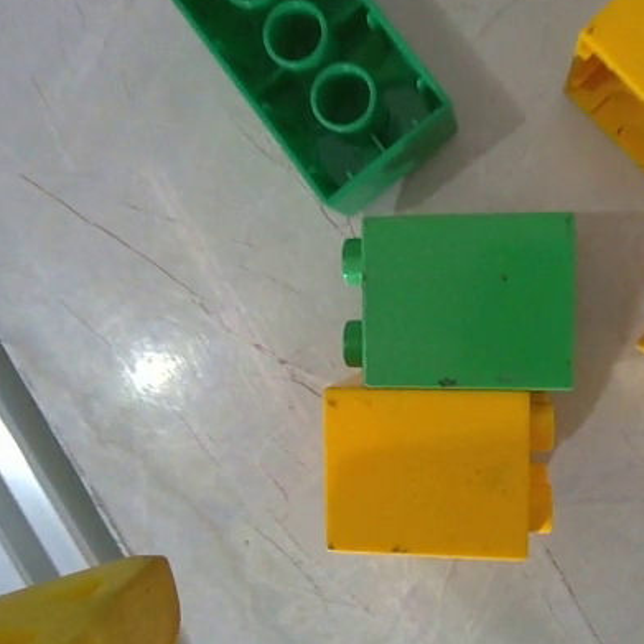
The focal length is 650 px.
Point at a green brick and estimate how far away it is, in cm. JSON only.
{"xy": [285, 18], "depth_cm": 12.7}
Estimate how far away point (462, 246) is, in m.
0.116
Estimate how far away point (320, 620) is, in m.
0.158
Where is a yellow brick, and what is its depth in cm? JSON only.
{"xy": [432, 475], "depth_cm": 12.1}
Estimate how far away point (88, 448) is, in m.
0.163
